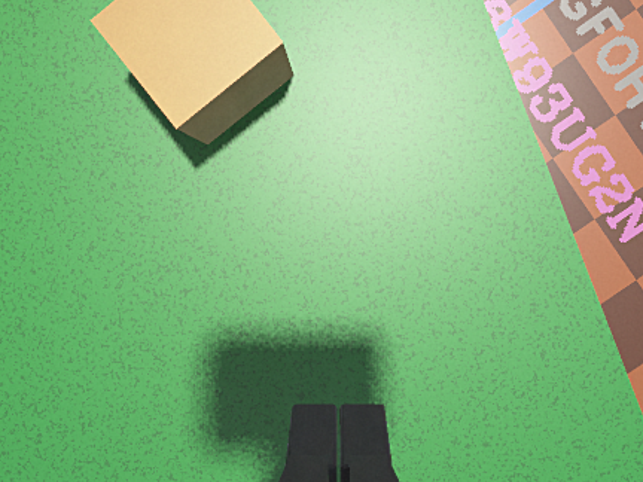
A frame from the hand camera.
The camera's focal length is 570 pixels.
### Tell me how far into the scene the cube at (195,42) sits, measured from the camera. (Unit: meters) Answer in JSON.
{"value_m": 0.156}

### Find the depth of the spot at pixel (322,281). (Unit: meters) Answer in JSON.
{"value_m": 0.198}

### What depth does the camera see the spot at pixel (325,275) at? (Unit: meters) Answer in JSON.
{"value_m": 0.197}

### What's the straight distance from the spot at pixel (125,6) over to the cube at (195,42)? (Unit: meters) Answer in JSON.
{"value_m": 0.022}

